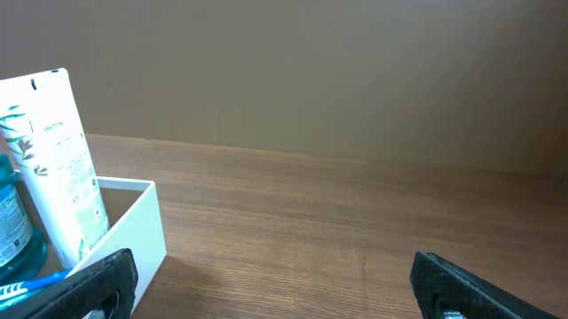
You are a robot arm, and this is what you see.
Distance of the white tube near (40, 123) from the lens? 22 centimetres from the camera.
